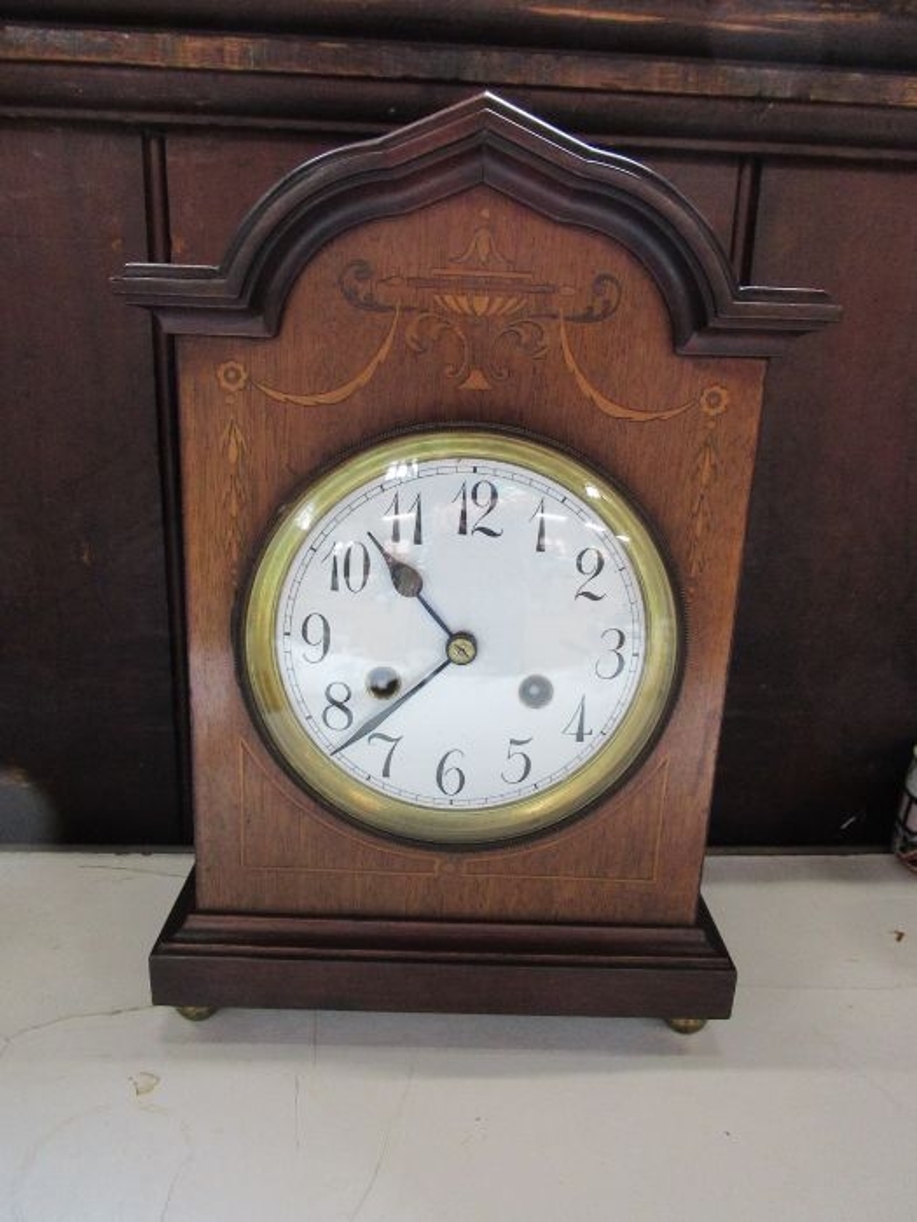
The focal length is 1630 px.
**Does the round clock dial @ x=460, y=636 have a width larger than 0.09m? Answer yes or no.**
Yes

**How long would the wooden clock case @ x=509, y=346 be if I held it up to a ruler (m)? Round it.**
0.34m

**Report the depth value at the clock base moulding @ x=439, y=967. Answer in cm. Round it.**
65cm

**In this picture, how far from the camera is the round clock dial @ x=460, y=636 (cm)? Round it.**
62cm

